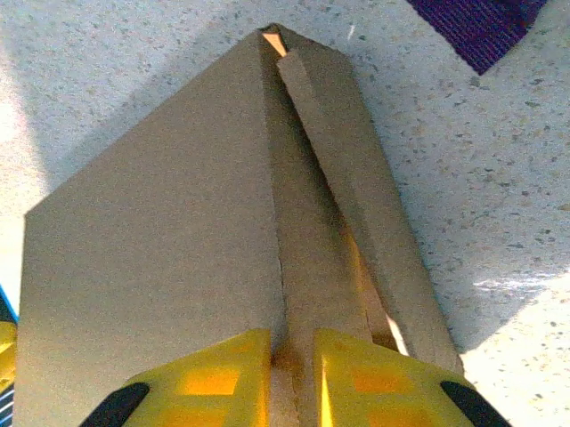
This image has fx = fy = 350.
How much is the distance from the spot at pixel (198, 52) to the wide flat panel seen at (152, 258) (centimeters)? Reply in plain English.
Straight-line distance, the spot at pixel (198, 52) to the wide flat panel seen at (152, 258): 11.9 cm.

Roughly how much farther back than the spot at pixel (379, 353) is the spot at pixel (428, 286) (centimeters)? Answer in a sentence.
The range offset of the spot at pixel (428, 286) beyond the spot at pixel (379, 353) is 8.5 cm.

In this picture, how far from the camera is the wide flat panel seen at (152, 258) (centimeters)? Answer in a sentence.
The wide flat panel seen at (152, 258) is at a depth of 14.4 cm.

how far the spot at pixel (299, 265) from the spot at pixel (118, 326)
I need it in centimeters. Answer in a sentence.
The estimated distance from the spot at pixel (118, 326) to the spot at pixel (299, 265) is 10.4 cm.

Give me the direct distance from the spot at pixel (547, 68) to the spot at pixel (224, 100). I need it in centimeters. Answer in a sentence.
A straight line from the spot at pixel (547, 68) to the spot at pixel (224, 100) would be 11.1 cm long.

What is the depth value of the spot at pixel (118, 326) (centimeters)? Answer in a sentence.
The camera sees the spot at pixel (118, 326) at a depth of 15.8 cm.

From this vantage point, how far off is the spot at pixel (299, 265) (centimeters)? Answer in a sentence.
The spot at pixel (299, 265) sits 10.3 cm from the camera.

